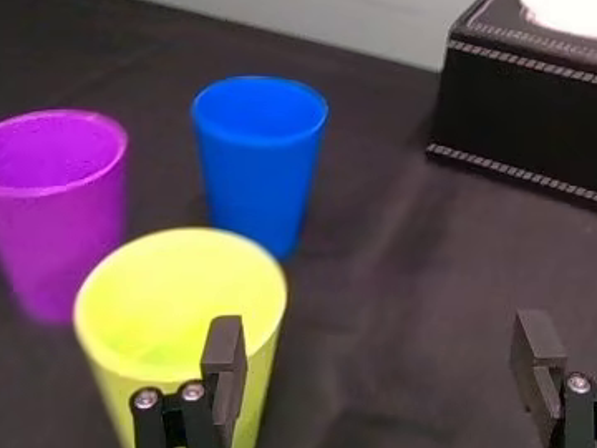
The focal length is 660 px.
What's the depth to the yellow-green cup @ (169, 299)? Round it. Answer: 9 in.
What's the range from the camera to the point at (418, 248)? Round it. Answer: 14 in.
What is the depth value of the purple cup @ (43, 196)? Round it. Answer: 10 in.
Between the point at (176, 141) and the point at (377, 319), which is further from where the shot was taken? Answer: The point at (176, 141).
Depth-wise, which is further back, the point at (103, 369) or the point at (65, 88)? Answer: The point at (65, 88).
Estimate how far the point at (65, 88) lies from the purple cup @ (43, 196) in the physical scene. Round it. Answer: 11 in.
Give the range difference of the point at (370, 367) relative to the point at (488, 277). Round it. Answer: -2 in.
